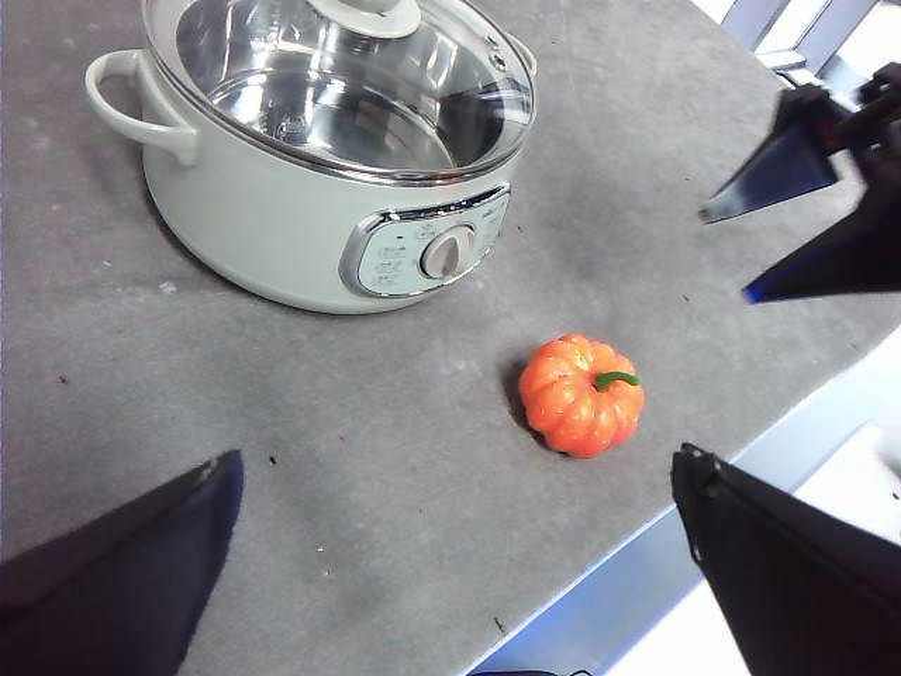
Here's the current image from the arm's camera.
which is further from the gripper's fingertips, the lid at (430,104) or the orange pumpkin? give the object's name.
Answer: The lid.
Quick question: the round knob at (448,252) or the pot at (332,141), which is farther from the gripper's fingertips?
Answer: The pot.
